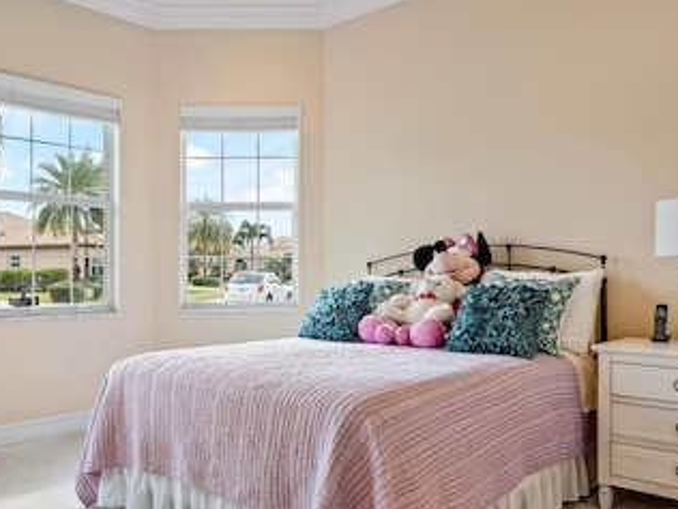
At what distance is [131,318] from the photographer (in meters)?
4.54

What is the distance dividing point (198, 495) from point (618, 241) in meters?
2.39

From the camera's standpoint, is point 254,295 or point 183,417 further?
point 254,295

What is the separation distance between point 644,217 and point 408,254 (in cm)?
135

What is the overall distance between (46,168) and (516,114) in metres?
2.83

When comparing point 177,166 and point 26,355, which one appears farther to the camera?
point 177,166

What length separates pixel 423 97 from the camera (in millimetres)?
4323

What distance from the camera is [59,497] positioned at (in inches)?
116

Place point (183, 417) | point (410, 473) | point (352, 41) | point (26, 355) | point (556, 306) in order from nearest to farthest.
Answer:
1. point (410, 473)
2. point (183, 417)
3. point (556, 306)
4. point (26, 355)
5. point (352, 41)

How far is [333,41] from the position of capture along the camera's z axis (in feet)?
15.6

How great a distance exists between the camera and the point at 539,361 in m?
3.00

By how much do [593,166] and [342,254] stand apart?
168 cm

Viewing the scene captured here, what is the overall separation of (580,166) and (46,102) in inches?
121

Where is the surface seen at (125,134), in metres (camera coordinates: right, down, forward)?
(-1.45, -0.81, 4.53)

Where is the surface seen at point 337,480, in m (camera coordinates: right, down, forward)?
(-0.01, 0.67, 2.02)

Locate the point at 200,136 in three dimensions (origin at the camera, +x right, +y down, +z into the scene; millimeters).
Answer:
(-991, -830, 4786)

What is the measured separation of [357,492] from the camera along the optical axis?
201 cm

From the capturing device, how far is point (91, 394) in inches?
168

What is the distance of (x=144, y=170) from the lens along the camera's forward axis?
4.64 meters

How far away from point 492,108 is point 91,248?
2.65m

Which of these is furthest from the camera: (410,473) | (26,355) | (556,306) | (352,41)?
(352,41)

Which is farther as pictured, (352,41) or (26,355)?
(352,41)

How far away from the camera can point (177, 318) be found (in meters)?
4.68
